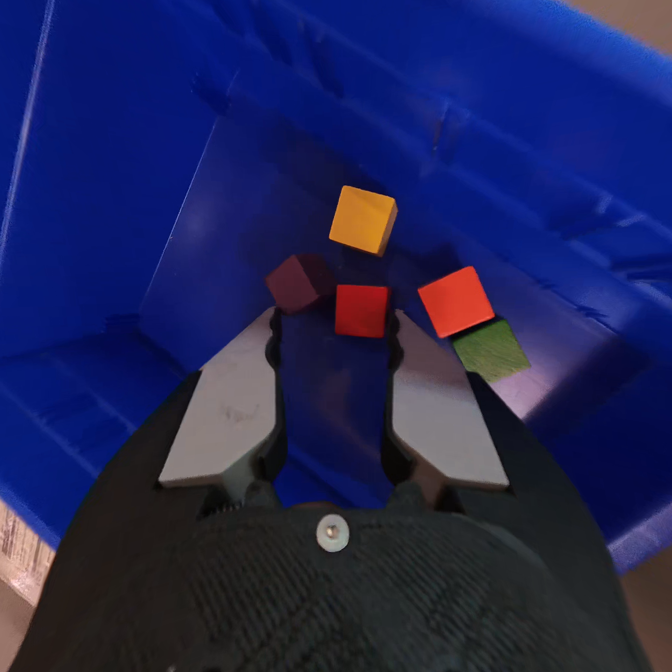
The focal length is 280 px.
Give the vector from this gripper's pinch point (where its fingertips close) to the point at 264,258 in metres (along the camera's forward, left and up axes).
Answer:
(0.023, 0.044, 0.034)

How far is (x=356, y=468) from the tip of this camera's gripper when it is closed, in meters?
0.109

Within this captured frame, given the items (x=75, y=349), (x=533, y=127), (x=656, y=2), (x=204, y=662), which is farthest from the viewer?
(x=75, y=349)

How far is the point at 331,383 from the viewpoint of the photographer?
18.0 cm

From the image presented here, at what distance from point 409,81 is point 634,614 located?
28.3cm

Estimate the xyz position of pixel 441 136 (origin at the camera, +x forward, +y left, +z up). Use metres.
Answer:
(0.087, -0.032, 0.061)

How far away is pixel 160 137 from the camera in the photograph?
149mm

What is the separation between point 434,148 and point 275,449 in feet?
0.348

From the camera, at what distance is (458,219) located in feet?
0.433

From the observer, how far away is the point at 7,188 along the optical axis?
116 millimetres

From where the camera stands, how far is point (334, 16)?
7.2cm

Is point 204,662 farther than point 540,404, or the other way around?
point 540,404

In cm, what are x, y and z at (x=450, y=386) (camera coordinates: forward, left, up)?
(8.6, -3.5, -1.5)

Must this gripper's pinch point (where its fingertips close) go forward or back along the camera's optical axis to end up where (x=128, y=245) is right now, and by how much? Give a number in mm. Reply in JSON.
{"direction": "forward", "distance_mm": 19}

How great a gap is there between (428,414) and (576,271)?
0.085 m

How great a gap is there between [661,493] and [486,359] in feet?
0.242

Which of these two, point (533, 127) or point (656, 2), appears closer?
point (533, 127)

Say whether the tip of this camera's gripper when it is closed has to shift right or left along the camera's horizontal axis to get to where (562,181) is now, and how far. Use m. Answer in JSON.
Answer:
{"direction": "right", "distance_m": 0.059}

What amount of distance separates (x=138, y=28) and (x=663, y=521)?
279 millimetres

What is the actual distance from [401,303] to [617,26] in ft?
0.467

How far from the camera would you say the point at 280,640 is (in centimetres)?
3.9

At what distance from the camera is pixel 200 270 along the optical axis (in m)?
0.189

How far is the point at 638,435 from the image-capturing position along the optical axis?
121 millimetres

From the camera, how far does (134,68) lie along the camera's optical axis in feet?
0.405

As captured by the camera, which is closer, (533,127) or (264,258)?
(533,127)

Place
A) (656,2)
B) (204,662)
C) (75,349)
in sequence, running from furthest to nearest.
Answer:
(75,349)
(656,2)
(204,662)

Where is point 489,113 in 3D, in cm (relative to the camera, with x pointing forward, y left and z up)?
(6.9, -3.7, 5.4)
